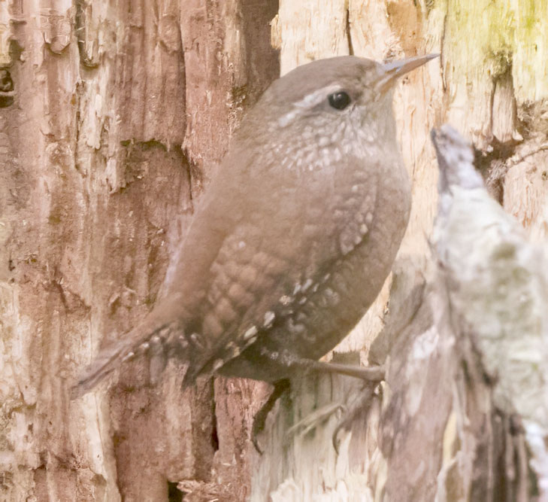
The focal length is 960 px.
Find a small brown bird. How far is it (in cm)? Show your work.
Pixel: (285, 232)
Endpoints: (186, 383), (396, 61)
Span in the image = √((396 − 186)² + (383 − 61)²) = 384 px
True span ≈ 7.4 cm
Depth = focal length × true span / span in the image = 960 × 7.4 / 384 = 18.5 cm
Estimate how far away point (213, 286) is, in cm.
18.3
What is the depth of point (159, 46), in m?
0.198
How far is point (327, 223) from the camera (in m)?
0.181
